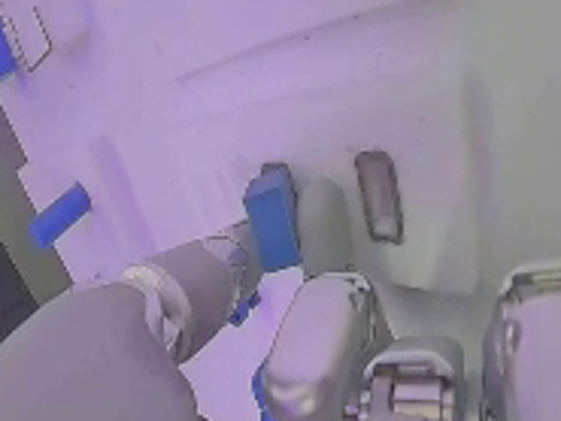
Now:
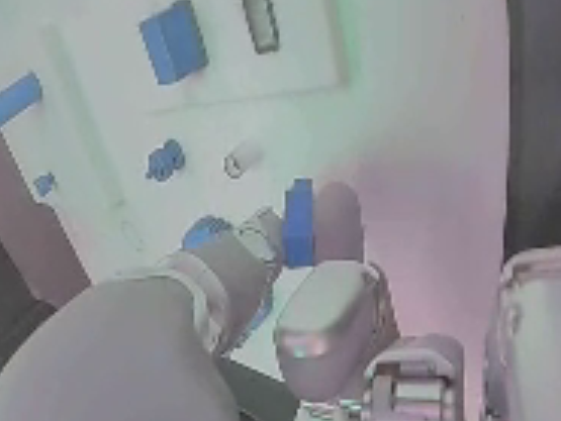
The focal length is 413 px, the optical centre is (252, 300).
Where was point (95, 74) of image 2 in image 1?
[157, 198]
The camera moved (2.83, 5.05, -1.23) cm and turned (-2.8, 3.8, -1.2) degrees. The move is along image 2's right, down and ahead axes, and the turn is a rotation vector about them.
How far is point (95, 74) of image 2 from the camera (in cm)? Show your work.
In image 1: (157, 198)
Lens distortion: too large to triangulate
Depth ≈ 21.3 cm
